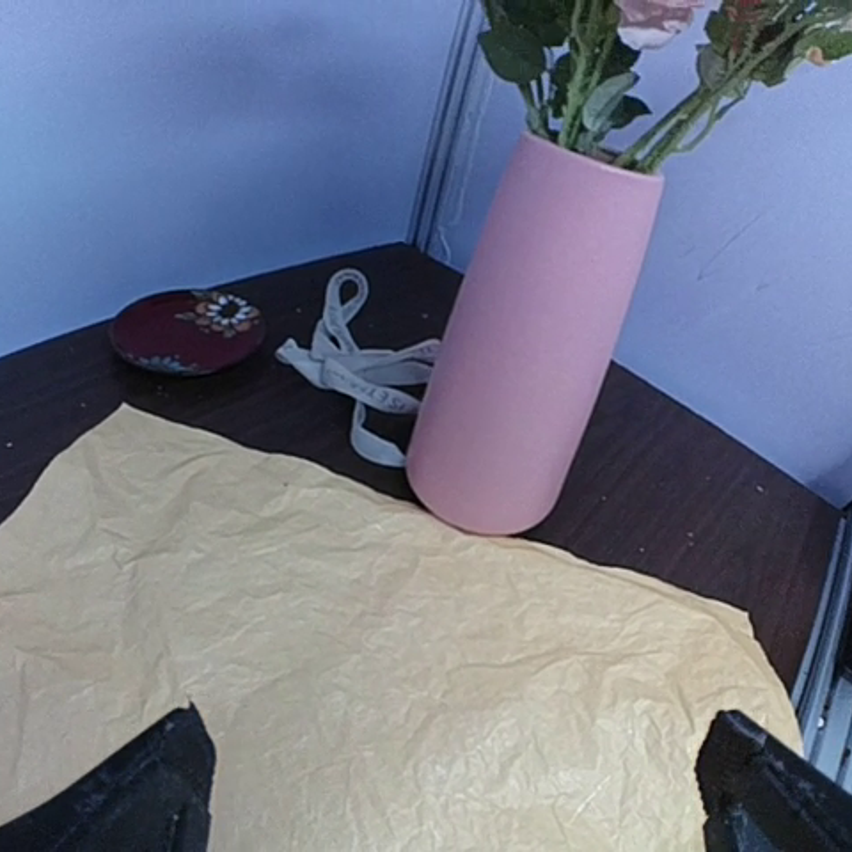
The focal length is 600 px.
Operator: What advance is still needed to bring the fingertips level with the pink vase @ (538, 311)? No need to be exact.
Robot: 0.27 m in the pointing direction.
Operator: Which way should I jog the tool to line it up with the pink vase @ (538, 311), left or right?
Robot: It's right for the pink vase @ (538, 311).
